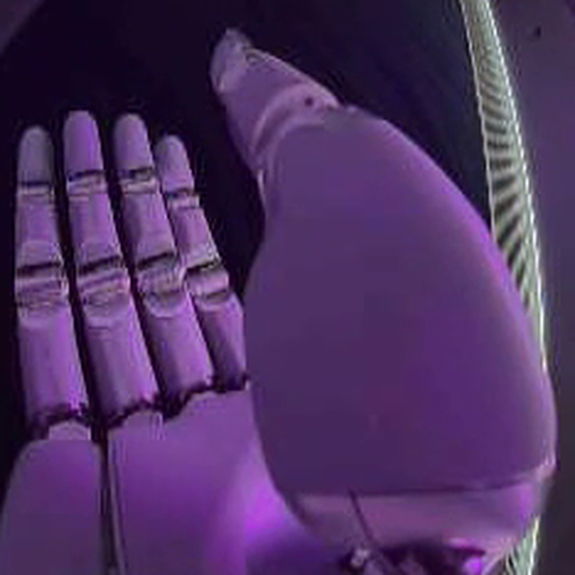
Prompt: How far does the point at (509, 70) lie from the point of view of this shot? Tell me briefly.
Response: About 5.1 feet from the camera.

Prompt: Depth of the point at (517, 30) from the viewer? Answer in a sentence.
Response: I'd say 5.1 feet.

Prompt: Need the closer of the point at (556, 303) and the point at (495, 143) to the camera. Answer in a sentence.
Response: That would be the point at (556, 303).

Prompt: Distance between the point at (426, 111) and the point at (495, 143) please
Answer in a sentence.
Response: It comes to 2.1 feet.

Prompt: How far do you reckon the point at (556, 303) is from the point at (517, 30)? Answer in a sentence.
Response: The distance is about 4.8 feet.

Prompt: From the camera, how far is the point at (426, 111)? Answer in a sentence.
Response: It's 4.1 feet away.

